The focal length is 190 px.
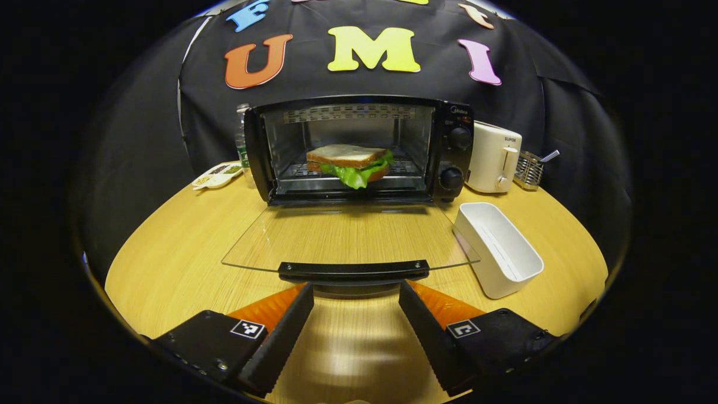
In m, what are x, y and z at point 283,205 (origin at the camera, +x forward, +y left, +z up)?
(0.293, 0.124, -0.007)

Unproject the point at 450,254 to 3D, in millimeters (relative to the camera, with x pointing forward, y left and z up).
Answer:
(207, -115, -74)

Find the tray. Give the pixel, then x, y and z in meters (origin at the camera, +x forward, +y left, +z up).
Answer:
[499, 248], at (0.195, -0.192, -0.071)

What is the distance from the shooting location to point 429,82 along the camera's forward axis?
0.51 meters

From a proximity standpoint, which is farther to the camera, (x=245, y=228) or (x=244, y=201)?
(x=244, y=201)

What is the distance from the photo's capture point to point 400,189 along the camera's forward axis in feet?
0.95

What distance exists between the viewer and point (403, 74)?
0.50m

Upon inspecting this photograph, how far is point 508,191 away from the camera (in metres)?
0.35

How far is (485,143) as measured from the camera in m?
0.28

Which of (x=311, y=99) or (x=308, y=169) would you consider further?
(x=308, y=169)

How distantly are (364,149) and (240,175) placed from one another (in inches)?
15.04

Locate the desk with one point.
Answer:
(178, 254)

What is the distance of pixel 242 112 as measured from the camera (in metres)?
0.30

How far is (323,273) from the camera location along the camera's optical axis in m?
0.15

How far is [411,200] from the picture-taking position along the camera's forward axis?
11.29 inches

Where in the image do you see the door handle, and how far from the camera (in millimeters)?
[353, 270], 153 millimeters

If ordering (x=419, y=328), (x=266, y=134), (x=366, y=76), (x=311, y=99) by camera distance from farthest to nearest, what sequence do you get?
(x=366, y=76), (x=266, y=134), (x=311, y=99), (x=419, y=328)

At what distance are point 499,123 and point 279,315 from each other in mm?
934

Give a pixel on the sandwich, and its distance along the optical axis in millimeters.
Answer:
(349,163), 261 millimeters

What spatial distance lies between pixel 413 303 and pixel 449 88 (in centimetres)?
74.5

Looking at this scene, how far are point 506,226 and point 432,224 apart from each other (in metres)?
0.11
